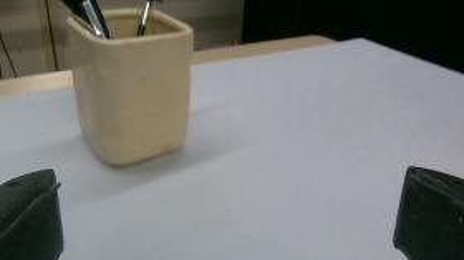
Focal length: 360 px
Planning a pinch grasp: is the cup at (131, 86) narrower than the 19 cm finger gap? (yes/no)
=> Yes.
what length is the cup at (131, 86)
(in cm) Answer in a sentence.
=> The true length of the cup at (131, 86), not its pixel size, is 13 cm.
